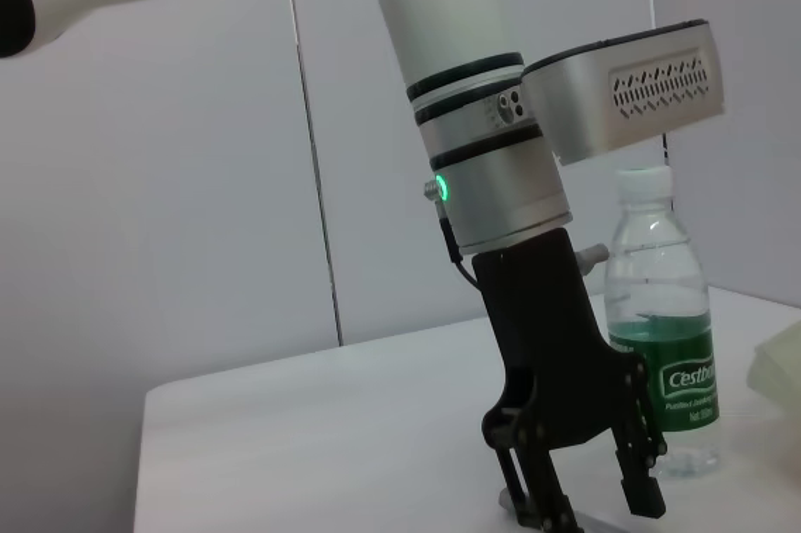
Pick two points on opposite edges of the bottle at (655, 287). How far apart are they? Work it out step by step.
Physical span ≈ 17.5 cm
Edge pixels: (644, 170), (674, 476)
Span in the image = √((674 − 644)² + (476 − 170)²) = 307 px
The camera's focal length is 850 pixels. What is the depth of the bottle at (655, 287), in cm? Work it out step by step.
Depth = focal length × physical span ÷ span in the image = 850 × 17.5 ÷ 307 = 48.5 cm
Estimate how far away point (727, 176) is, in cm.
89.2
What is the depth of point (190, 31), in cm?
82.5
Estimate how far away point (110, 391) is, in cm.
81.3
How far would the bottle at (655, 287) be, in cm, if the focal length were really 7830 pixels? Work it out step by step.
Depth = focal length × physical span ÷ span in the image = 7830 × 17.5 ÷ 307 = 446.3 cm
